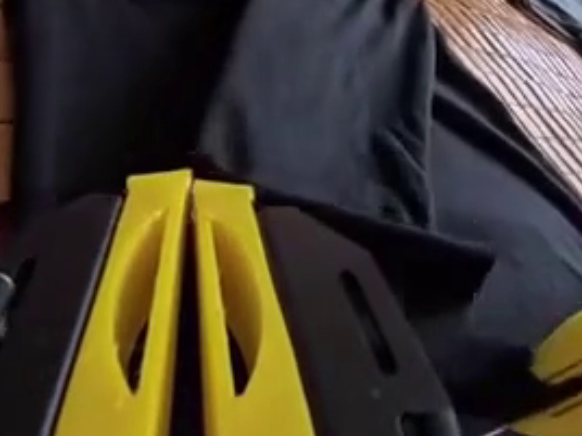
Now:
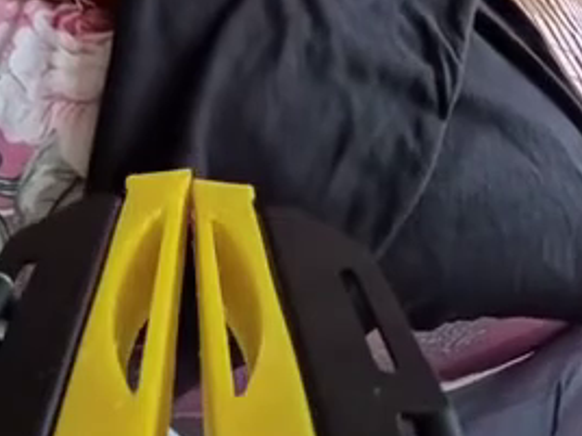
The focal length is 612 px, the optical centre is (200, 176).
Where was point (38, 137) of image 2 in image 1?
out of view
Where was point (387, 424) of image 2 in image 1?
on the gripper
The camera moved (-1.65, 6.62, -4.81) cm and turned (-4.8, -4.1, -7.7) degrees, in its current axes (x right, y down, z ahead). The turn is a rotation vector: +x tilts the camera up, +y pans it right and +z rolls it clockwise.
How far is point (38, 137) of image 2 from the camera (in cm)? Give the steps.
In image 1: out of view, so can't triangulate
Depth: about 23.5 cm
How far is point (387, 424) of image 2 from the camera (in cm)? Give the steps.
In image 1: it moves with the camera, so can't triangulate
Depth: about 7.3 cm
